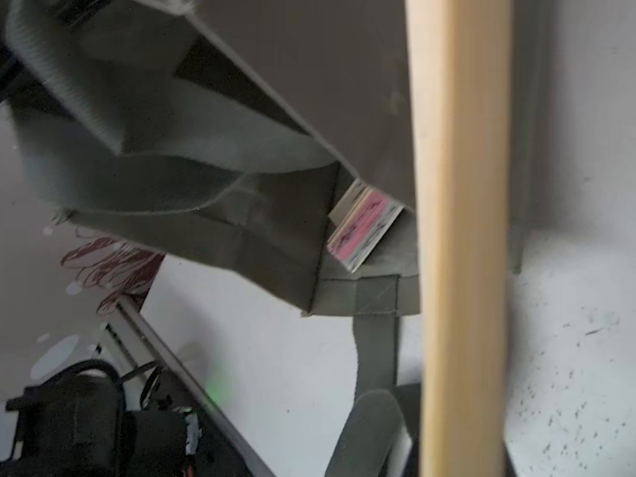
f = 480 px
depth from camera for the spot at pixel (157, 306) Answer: 73.4 centimeters from the camera.
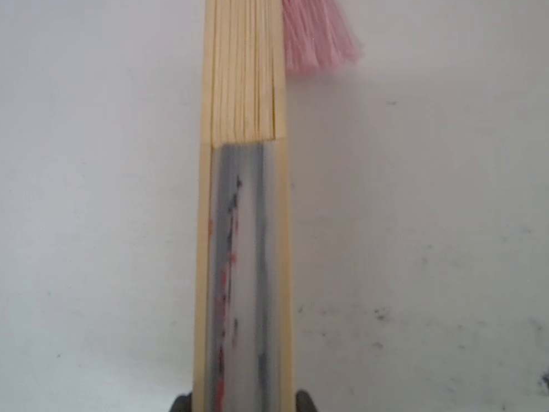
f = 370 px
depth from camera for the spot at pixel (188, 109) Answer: 13.5 centimeters from the camera.
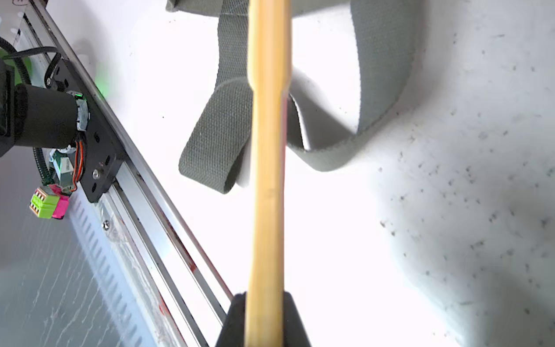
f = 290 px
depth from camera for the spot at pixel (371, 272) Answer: 17.6 centimeters from the camera.
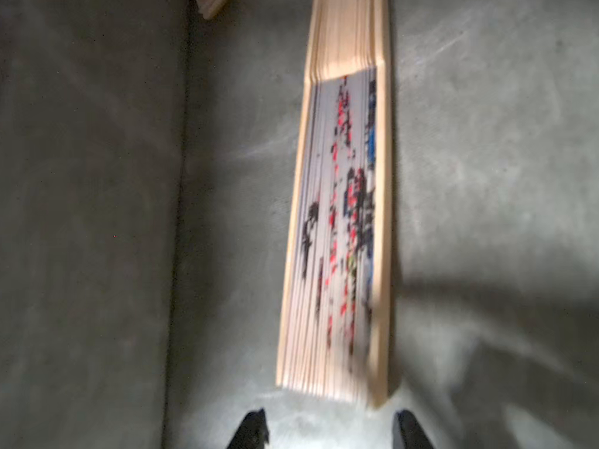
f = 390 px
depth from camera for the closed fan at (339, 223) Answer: 13.7 centimeters from the camera.
